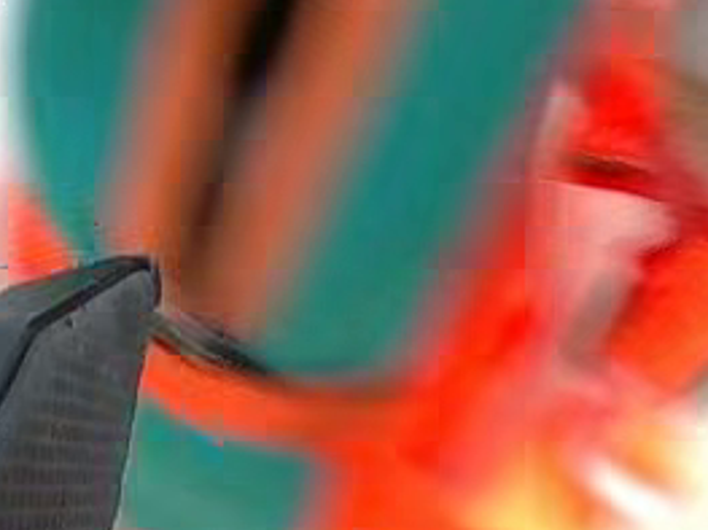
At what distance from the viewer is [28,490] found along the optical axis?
0.243ft

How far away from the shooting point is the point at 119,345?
96 mm

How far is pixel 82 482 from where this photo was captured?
3.44 inches

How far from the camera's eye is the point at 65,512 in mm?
83
